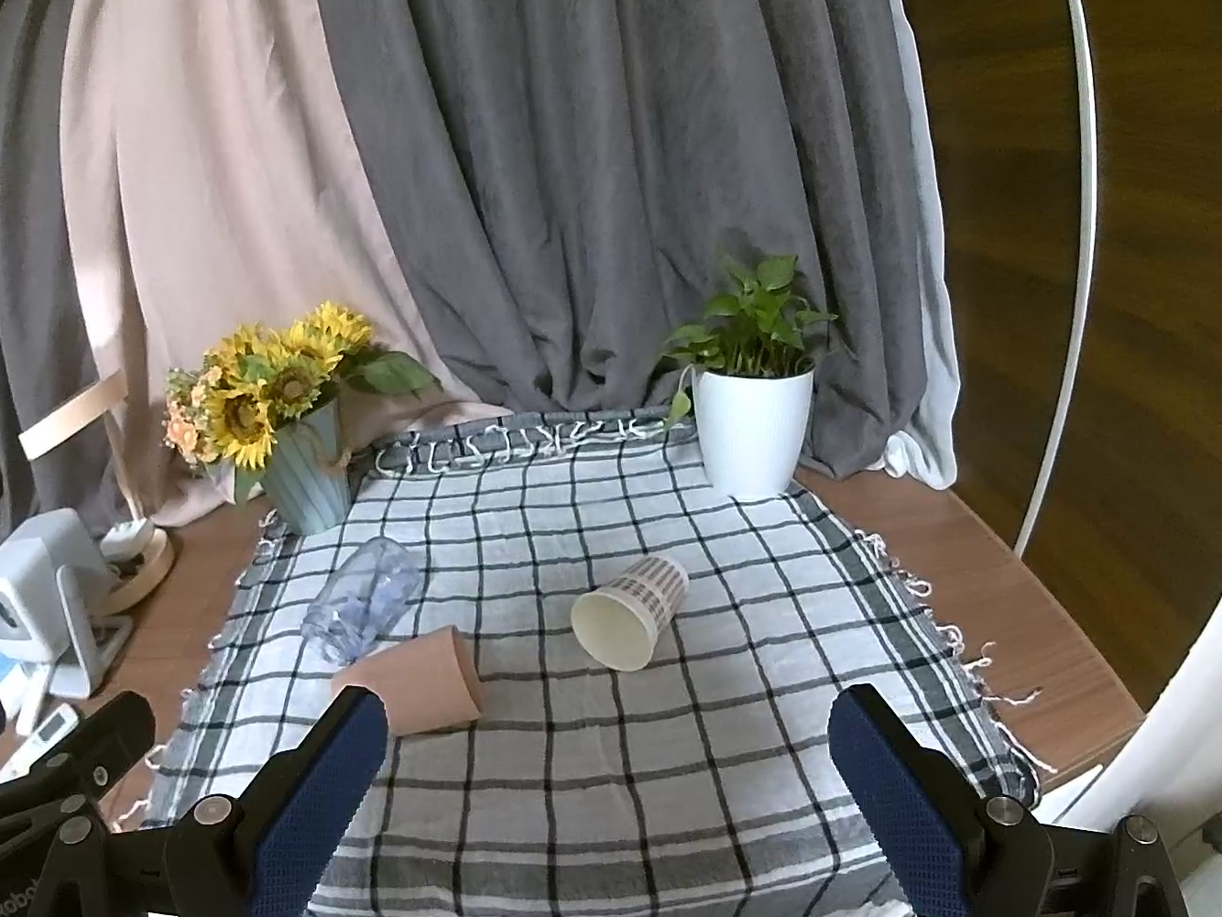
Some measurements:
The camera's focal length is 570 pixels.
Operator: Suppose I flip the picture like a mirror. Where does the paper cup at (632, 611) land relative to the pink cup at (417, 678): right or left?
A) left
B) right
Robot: A
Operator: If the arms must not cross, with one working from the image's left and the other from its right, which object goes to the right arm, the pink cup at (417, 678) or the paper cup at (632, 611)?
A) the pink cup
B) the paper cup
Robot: B
